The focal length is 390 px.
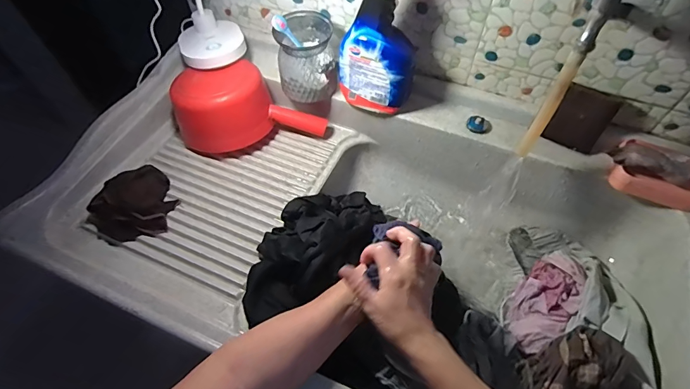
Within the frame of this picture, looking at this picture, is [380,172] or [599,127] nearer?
[599,127]

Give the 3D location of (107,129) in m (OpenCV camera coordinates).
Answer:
(-0.416, -0.114, 0.684)

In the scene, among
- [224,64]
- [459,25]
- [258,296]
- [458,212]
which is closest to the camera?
[258,296]

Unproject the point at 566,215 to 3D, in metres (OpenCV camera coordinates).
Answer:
(0.404, 0.038, 0.711)

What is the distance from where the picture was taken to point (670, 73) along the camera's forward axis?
548 mm

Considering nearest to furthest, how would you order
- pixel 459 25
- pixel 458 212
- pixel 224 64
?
1. pixel 459 25
2. pixel 224 64
3. pixel 458 212

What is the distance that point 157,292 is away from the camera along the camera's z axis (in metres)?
0.55

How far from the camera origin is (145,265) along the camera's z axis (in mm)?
583

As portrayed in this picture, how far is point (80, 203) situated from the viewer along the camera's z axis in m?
0.65

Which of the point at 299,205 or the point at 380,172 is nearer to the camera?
the point at 299,205

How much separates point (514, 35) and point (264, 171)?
469 millimetres

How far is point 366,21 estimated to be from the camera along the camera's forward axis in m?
0.60

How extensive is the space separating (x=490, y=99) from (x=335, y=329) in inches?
18.88

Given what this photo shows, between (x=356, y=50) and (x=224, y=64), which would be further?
(x=224, y=64)

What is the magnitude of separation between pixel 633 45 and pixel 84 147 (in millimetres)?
857

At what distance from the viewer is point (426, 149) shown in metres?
0.74

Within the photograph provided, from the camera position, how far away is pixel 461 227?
765 millimetres

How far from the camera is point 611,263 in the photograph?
68.9 centimetres

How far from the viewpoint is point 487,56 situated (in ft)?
2.10

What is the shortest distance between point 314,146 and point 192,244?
0.29 metres

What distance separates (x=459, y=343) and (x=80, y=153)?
685 millimetres

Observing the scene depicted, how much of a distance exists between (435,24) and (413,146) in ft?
0.71

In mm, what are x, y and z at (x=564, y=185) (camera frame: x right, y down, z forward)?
(377, -16, 669)
